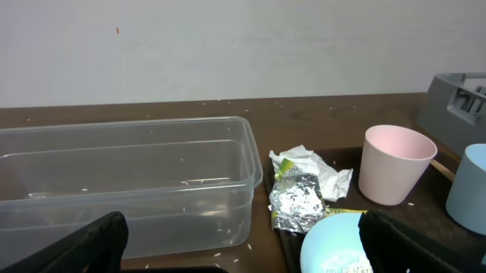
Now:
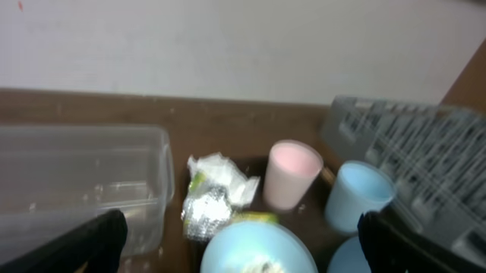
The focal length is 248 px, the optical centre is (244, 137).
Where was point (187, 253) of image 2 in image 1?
[280, 249]
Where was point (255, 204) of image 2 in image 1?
[351, 199]
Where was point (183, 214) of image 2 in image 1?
[270, 207]
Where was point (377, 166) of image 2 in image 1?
out of view
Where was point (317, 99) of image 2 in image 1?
[407, 86]
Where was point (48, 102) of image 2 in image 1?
[139, 112]
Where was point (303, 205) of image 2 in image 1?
[413, 202]
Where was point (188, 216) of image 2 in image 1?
[276, 209]
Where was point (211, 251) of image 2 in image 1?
[309, 244]
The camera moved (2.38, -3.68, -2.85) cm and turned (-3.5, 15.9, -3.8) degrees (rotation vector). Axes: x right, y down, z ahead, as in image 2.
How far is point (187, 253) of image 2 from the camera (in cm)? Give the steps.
Match in image 1: (280, 249)
Lens distortion: small
With the camera's turn undone = (280, 249) rotated by (3.5, -15.9, 3.8) degrees = (204, 231)
Shift in y = 231 - 253 = -22 px
Pixels from centre = 231 - 137 = 94 px
Depth = (focal length · move down - pixels from centre · move ahead) / shift = (248 · (-3.68) - 94 · (-2.85)) / (-22) = (-912.64 - (-267.9)) / (-22) = -644.74 / (-22) = 29.3 cm
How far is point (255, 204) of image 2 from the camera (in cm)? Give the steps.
Match in image 1: (351, 199)
Lens distortion: small
With the camera's turn undone = (351, 199) rotated by (3.5, -15.9, 3.8) degrees = (272, 183)
Shift in y = 183 - 204 = -21 px
Pixels from centre = 183 - 137 = 46 px
Depth = (focal length · move down - pixels from centre · move ahead) / shift = (248 · (-3.68) - 46 · (-2.85)) / (-21) = (-912.64 - (-131.1)) / (-21) = -781.54 / (-21) = 37.2 cm
